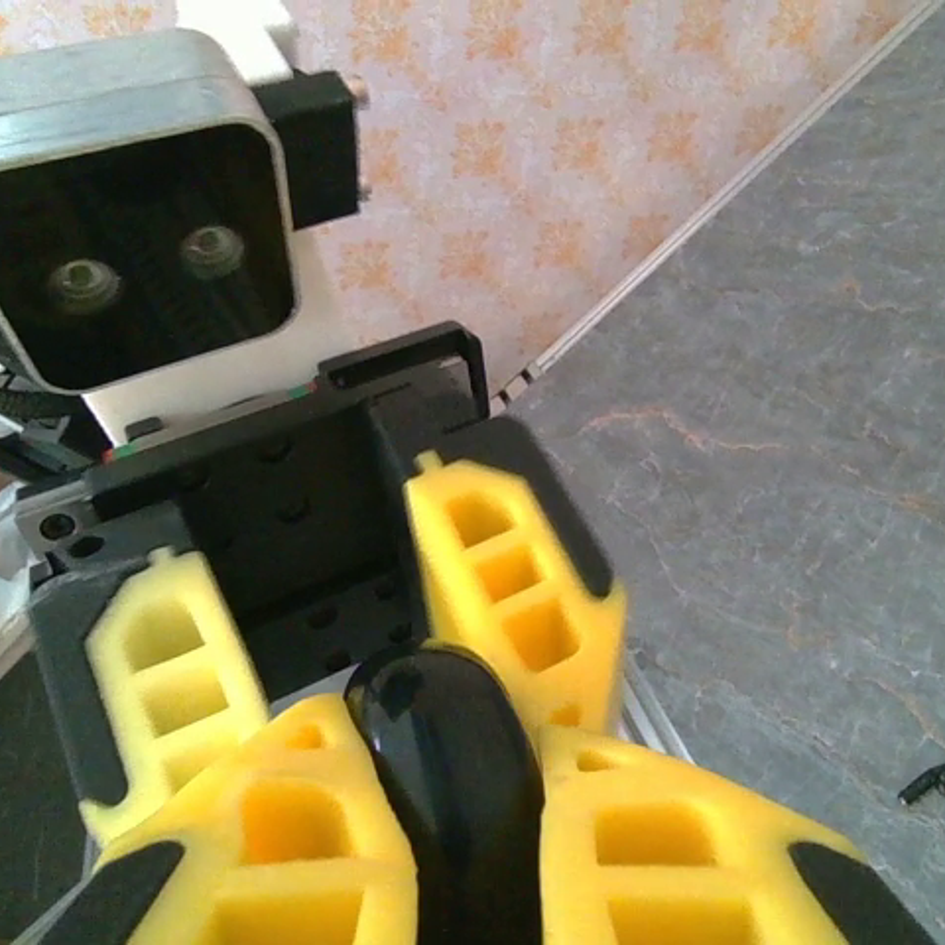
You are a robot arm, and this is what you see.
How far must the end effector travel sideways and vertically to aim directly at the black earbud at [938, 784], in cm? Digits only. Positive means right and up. (+20.8, -21.1)
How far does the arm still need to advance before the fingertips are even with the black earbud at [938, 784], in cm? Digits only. 18.2
